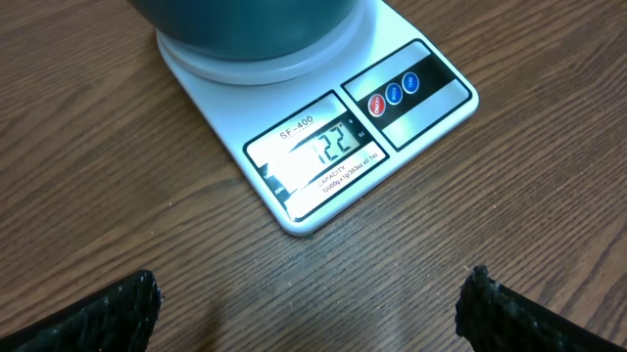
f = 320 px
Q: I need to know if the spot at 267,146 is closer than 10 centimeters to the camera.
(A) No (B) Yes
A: A
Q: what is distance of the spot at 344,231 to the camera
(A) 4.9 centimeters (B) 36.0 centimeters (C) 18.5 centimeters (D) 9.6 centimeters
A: C
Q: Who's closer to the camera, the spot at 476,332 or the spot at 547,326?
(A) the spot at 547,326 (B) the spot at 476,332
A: A
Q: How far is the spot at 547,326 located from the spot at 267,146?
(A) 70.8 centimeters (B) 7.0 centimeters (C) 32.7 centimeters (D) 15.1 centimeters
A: D
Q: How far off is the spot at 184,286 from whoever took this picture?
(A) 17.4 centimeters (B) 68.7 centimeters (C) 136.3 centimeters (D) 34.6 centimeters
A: A
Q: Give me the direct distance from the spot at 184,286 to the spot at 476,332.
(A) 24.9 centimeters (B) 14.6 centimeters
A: B
